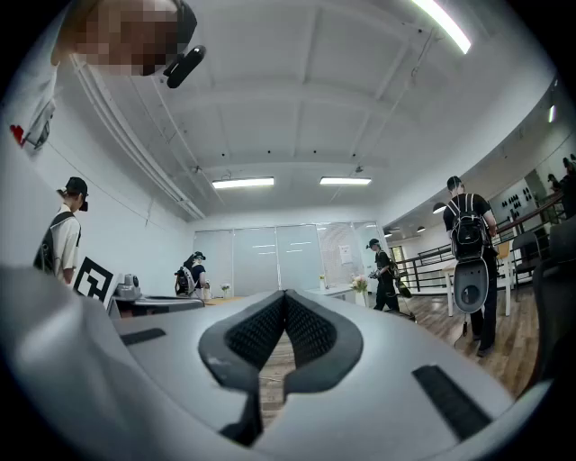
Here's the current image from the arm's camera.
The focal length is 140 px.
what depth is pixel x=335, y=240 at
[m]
3.57 m
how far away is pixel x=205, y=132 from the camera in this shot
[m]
2.23 m
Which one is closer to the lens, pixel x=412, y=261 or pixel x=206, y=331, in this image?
pixel x=206, y=331
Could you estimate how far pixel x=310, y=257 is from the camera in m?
3.36 m
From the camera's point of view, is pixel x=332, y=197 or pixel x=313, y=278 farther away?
pixel x=332, y=197
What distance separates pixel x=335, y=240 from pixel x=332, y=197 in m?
1.22 m
